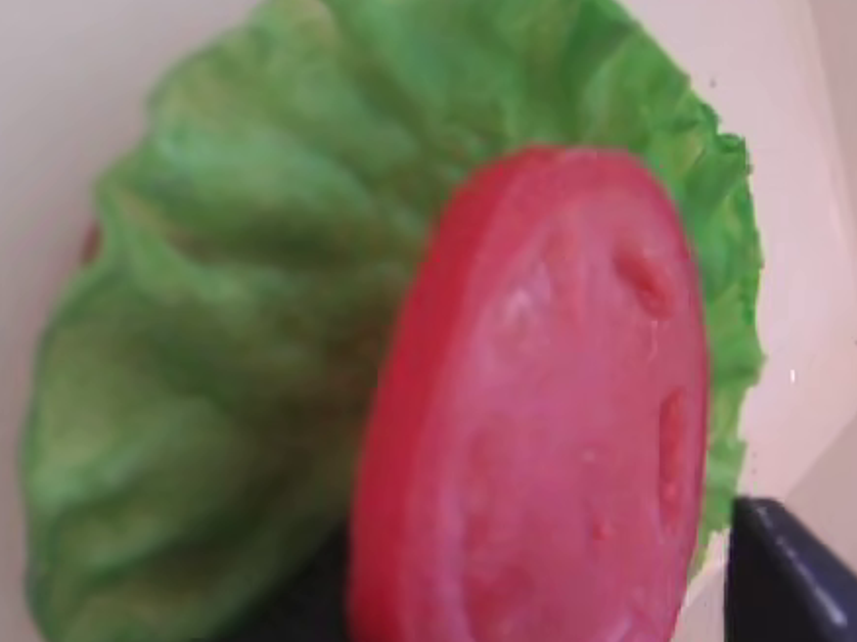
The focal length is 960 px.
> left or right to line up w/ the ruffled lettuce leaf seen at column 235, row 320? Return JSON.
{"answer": "left"}
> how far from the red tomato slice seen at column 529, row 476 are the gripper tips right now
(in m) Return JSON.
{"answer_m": 0.032}
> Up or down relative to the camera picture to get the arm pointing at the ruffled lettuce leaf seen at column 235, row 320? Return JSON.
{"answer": "up"}
